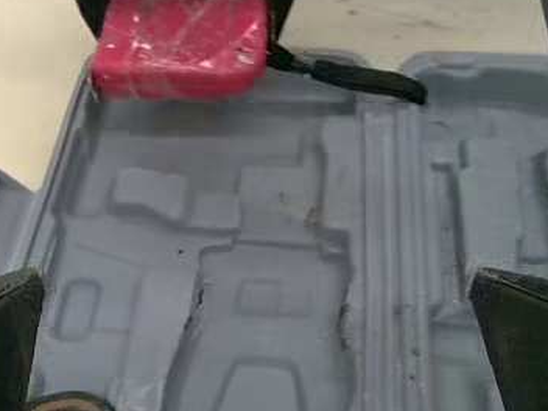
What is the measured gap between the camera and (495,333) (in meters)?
0.098

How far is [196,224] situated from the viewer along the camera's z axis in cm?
21.7

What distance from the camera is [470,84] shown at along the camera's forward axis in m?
0.246

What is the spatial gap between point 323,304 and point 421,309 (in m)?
0.032

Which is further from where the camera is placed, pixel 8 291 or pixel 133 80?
pixel 133 80

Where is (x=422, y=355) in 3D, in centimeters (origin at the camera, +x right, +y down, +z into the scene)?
(4.3, 4.4, 18.2)

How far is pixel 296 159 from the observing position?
23.7cm

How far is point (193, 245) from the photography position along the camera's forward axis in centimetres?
21.5

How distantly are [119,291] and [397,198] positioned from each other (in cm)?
10.0

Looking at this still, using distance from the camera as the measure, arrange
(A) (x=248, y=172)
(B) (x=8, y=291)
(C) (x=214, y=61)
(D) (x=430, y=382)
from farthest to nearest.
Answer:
(A) (x=248, y=172) > (C) (x=214, y=61) > (D) (x=430, y=382) > (B) (x=8, y=291)

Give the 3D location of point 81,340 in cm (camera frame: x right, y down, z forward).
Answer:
(-6.3, 4.4, 19.4)

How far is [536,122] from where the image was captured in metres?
0.245

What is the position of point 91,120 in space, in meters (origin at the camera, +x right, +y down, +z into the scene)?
(-0.075, -0.034, 0.244)

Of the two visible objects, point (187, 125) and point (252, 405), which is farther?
point (187, 125)

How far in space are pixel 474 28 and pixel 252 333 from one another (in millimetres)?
178

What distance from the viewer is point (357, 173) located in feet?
0.739

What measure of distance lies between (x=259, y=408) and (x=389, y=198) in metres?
0.083

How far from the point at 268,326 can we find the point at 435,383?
5.3 centimetres

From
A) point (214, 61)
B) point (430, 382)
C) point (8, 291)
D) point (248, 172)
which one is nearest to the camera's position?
point (8, 291)

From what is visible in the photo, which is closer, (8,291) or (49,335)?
(8,291)

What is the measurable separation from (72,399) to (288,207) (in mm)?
99

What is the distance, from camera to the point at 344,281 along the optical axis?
20.8 cm

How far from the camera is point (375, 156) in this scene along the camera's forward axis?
8.90 inches
